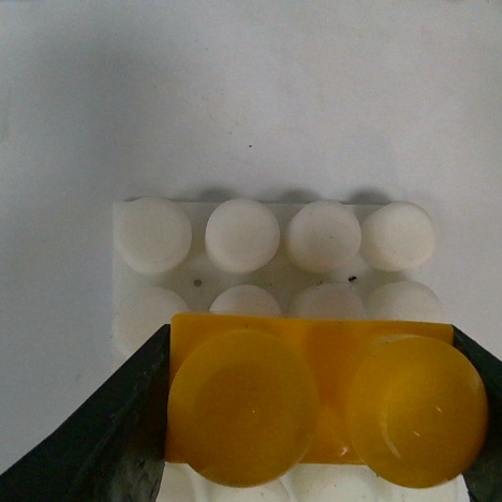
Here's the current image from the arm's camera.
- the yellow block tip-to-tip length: 56mm
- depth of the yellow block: 75mm
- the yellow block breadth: 28mm
